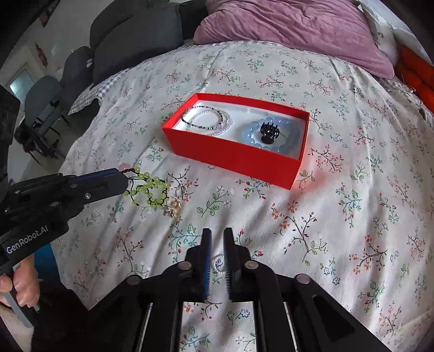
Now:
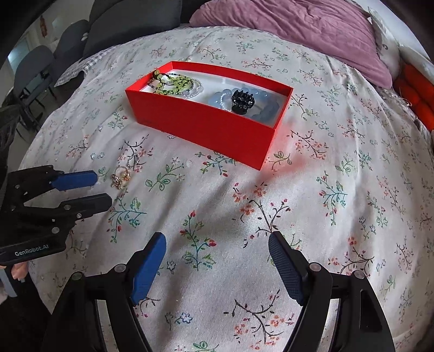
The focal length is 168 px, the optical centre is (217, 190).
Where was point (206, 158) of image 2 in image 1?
[245, 184]
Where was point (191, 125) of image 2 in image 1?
[231, 158]
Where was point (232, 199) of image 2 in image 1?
[272, 217]
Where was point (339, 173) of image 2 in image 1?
[354, 182]
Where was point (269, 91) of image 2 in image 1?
[290, 117]
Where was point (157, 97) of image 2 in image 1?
[194, 135]
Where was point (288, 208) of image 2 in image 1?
[315, 219]
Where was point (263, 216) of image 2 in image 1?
[297, 228]
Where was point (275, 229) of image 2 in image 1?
[306, 236]
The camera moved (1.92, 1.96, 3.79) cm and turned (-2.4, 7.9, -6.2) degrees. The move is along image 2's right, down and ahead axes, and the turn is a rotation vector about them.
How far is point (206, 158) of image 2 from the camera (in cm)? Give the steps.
Same point in image 1: (245, 184)
Lens distortion: small
With the camera's turn undone = (245, 184) rotated by (2.4, -7.9, 6.2) degrees = (223, 179)
Parallax in y = 179 - 158 = 21 px
Pixels from centre = 179 - 190 = -11 px
Depth = (focal length * move down - pixels from centre * move ahead) / parallax = (168 * 1.96 - (-11) * 3.79) / 21 = (329.28 - (-41.69)) / 21 = 370.97 / 21 = 17.7 cm
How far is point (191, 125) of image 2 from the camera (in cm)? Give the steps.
Same point in image 1: (231, 158)
Lens distortion: too large to triangulate
Depth by eye ~ 15.6 cm
